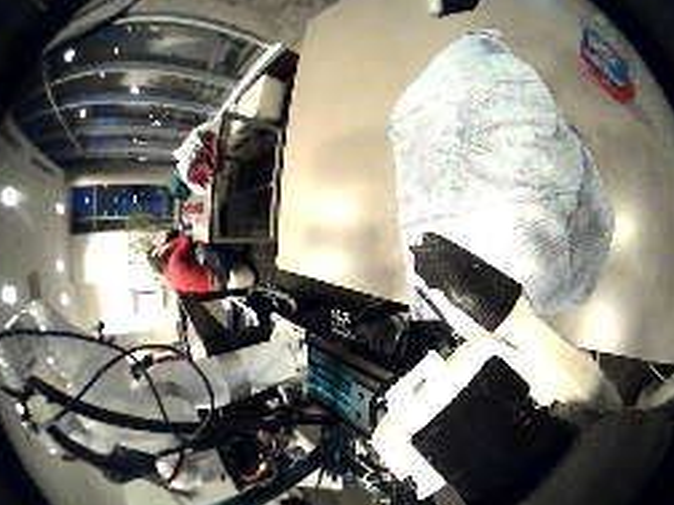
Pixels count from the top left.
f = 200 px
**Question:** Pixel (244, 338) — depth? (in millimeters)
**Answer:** 595

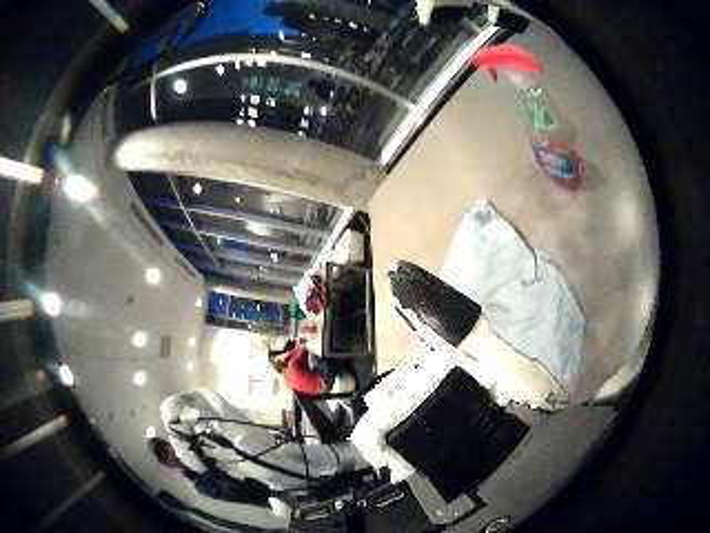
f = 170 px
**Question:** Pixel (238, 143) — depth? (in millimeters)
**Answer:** 1121

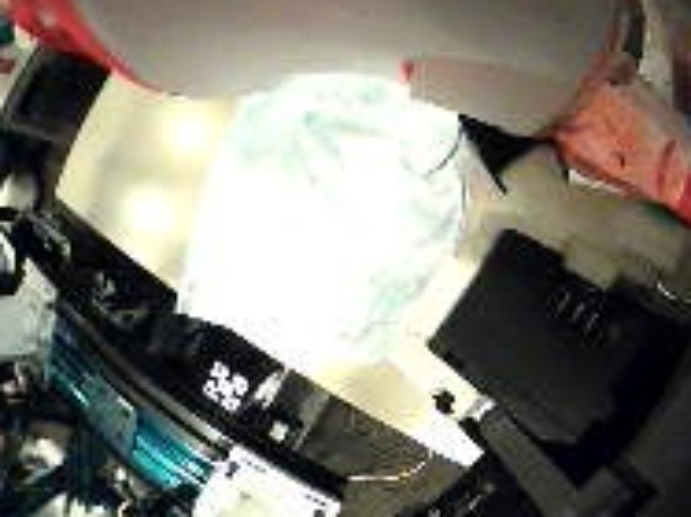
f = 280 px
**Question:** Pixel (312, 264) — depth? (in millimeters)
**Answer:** 291

